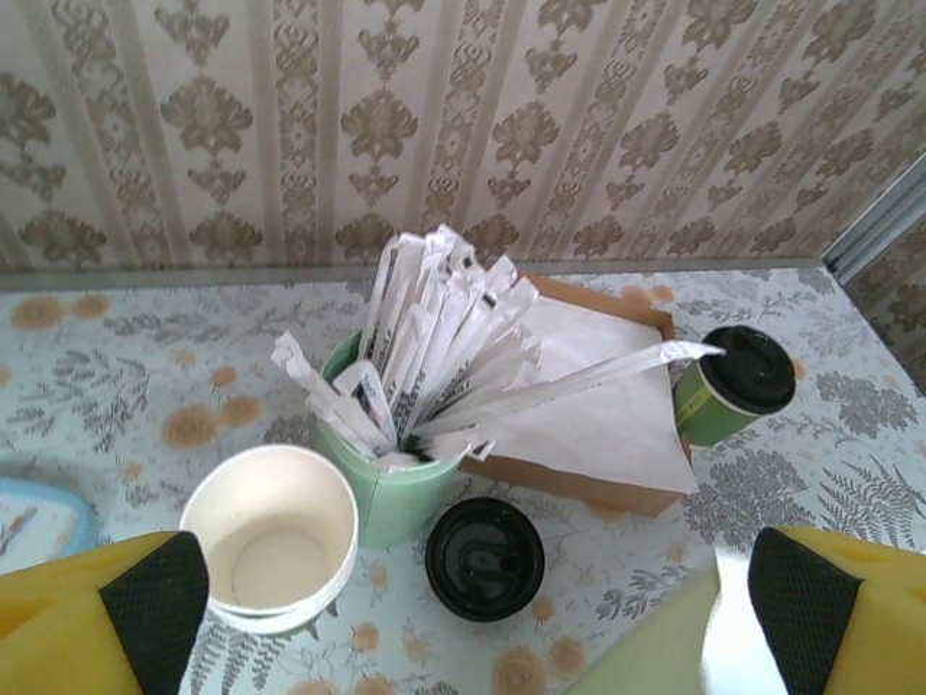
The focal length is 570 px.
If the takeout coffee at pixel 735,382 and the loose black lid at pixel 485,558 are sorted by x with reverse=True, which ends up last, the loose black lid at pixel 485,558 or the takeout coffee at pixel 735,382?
The loose black lid
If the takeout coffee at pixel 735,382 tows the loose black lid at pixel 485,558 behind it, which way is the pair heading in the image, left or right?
Right
